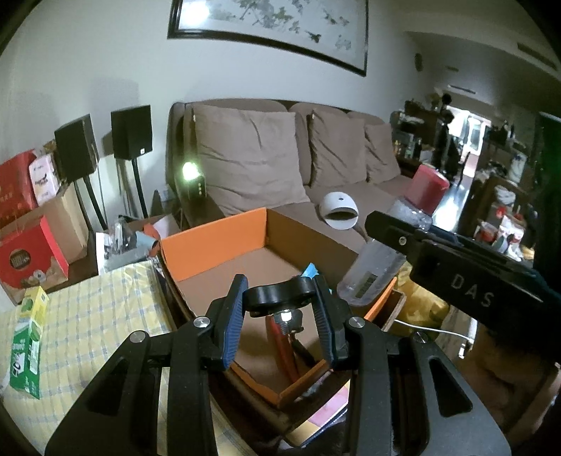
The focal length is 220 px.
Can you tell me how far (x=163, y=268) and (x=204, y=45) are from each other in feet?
3.780

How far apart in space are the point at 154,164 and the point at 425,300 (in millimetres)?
1386

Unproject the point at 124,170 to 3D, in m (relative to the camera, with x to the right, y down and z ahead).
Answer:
(-0.795, -0.293, 0.877)

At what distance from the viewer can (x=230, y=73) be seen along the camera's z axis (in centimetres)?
96.9

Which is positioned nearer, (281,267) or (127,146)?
(281,267)

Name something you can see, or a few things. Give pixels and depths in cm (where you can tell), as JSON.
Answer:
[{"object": "yellow checked tablecloth", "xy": [104, 316], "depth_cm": 25.8}, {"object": "green drink carton", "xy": [28, 338]}, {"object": "brown sofa", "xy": [245, 164], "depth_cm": 91.1}, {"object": "orange cardboard box", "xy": [213, 242], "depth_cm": 39.5}]

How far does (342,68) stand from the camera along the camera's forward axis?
138.6 cm

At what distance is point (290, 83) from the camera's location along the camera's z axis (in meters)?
1.214

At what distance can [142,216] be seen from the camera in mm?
1037

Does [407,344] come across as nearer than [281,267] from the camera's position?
Yes

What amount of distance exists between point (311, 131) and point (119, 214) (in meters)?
1.193

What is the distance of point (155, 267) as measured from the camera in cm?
38.1

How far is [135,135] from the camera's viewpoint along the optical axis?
2.261ft

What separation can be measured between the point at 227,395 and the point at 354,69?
2.142m

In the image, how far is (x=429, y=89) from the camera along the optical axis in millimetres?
2543

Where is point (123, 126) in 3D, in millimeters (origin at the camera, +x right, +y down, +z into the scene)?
(-632, -409, 636)

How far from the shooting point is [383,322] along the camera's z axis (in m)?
0.300

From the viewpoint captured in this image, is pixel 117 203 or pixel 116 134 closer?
pixel 116 134
